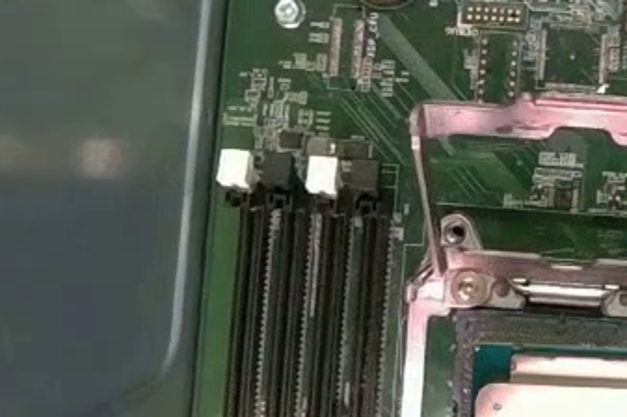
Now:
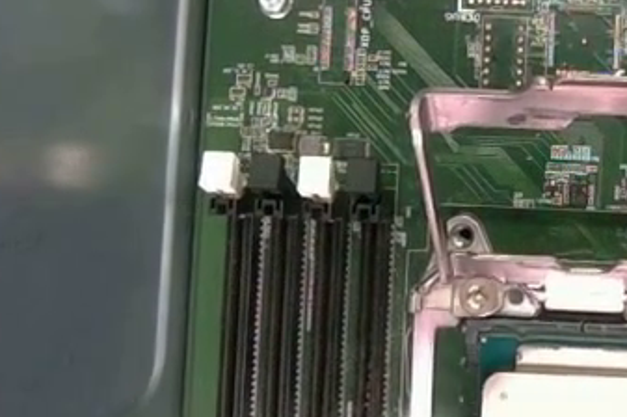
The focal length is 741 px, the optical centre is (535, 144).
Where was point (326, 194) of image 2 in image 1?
[332, 191]
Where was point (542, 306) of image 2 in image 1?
[526, 299]
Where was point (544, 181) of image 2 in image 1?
[531, 184]
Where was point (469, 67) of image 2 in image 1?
[466, 78]
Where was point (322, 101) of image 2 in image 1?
[330, 105]
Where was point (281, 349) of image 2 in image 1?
[286, 331]
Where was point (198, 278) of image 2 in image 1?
[211, 264]
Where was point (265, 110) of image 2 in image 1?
[277, 112]
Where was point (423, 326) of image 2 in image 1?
[417, 315]
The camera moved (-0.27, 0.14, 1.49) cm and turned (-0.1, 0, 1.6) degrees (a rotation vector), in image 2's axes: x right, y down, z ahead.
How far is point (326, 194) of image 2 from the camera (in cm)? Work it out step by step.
Same point in image 1: (332, 191)
Lens distortion: small
Without the rotation = (332, 191) rotated by (0.1, 0, -1.6) degrees = (333, 195)
Parallax in x = 333 - 326 = 7 px, too small to triangulate
Estimated depth ~ 15.3 cm
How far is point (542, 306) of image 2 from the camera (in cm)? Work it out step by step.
Same point in image 1: (526, 299)
Lens distortion: small
Without the rotation = (526, 299) rotated by (0.1, 0, -1.6) degrees = (530, 298)
Parallax in x = 530 - 542 = -12 px
Pixels from centre = 530 - 535 = -5 px
Depth = (focal length * move right - pixels from centre * move ahead) / parallax = (741 * (-0.27) - (-5) * 1.49) / (-12) = (-200.07 - (-7.45)) / (-12) = -192.62 / (-12) = 16.1 cm
